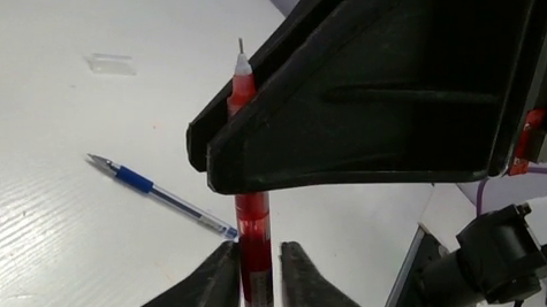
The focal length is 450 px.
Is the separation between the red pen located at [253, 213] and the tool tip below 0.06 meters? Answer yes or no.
yes

